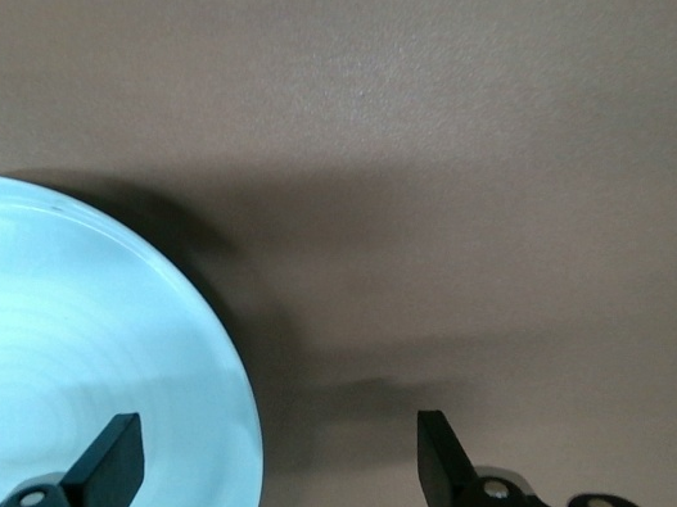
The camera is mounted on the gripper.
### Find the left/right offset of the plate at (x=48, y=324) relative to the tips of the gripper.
left by 8.1 centimetres

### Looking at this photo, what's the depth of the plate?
about 17.1 centimetres

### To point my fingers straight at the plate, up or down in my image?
up

